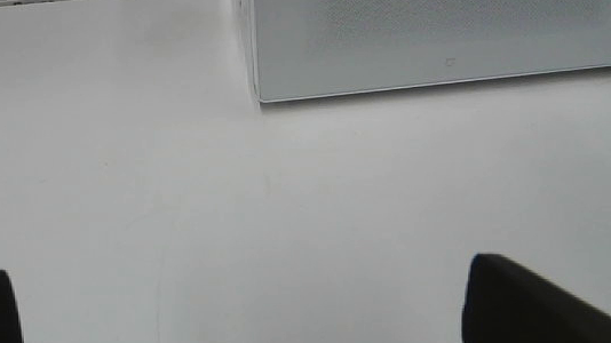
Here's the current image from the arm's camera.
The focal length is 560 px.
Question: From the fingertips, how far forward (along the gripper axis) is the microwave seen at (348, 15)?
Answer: Roughly 38.0 cm ahead of the tips.

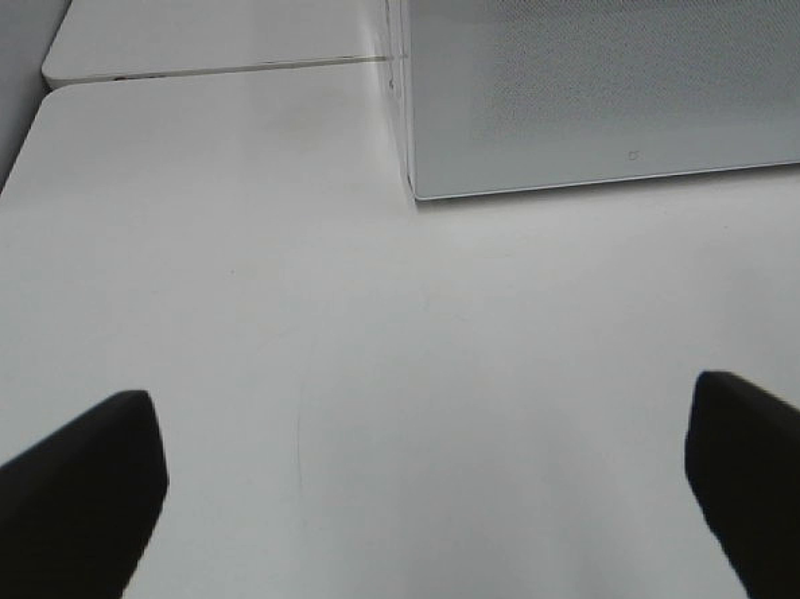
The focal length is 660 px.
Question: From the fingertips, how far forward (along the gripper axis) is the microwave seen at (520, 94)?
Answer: Roughly 38.5 cm ahead of the tips.

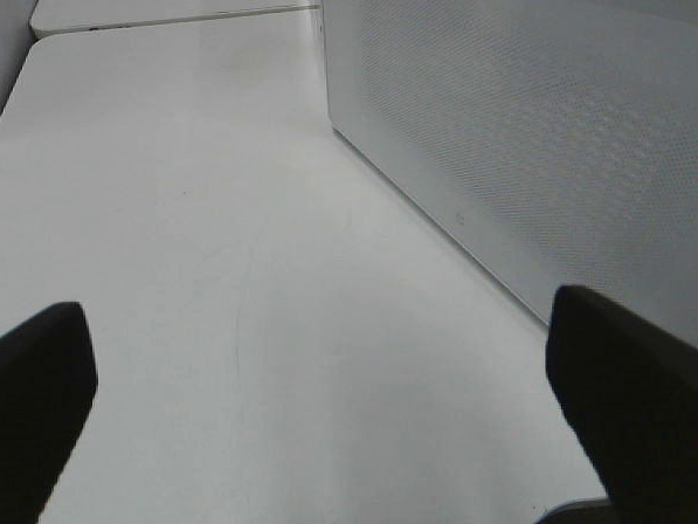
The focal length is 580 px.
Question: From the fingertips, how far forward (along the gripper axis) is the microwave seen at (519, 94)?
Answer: Roughly 22.0 cm ahead of the tips.

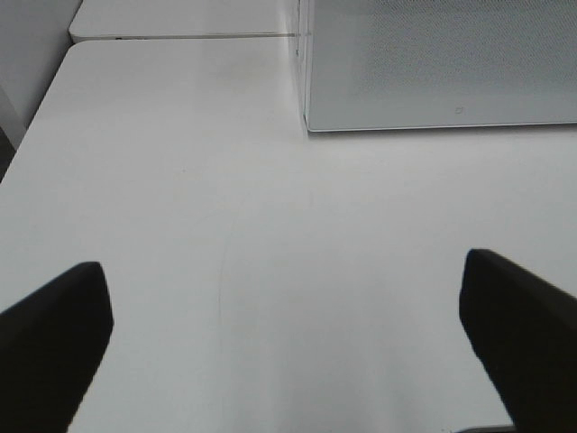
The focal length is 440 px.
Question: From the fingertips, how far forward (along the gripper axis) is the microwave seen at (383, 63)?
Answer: Roughly 37.6 cm ahead of the tips.

